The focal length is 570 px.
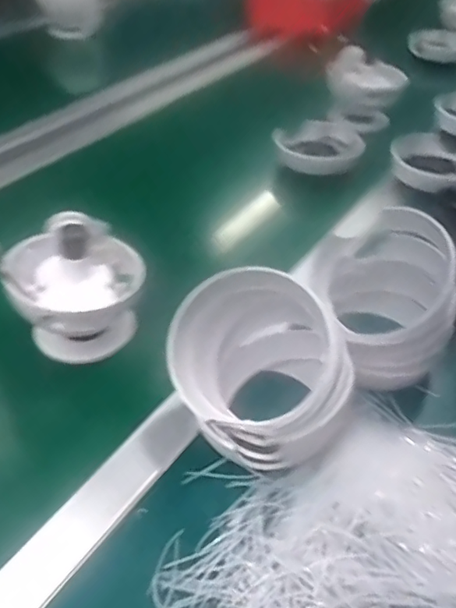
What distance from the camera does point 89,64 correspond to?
1260 millimetres

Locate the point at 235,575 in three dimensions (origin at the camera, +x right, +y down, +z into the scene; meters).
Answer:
(0.004, 0.177, 0.370)

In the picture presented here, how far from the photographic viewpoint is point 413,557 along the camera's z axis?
0.38m

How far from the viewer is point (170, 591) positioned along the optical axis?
14.27 inches

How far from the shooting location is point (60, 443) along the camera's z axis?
1.01 metres

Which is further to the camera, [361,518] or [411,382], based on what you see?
[411,382]

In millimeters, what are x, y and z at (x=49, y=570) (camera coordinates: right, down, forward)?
(-162, 243, 511)

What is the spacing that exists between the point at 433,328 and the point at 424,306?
87 mm

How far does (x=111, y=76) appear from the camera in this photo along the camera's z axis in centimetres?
129.3

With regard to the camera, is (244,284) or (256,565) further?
(244,284)

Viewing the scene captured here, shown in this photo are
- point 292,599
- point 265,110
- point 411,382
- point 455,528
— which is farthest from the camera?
point 265,110

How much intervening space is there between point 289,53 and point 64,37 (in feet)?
1.84

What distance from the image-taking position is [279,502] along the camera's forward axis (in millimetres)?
414

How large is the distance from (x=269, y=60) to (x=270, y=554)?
2.714ft

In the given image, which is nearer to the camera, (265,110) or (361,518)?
(361,518)

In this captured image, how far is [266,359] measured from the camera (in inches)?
19.78

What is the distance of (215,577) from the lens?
1.214 ft

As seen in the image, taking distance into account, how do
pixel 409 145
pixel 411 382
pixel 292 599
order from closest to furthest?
pixel 292 599 → pixel 411 382 → pixel 409 145

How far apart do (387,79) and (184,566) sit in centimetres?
76.8

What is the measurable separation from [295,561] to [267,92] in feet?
2.79

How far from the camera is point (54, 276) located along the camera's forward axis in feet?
1.62

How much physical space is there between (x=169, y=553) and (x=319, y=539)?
0.333ft

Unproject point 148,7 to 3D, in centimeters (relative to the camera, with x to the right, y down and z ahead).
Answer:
(-16.8, -62.5, 120.8)
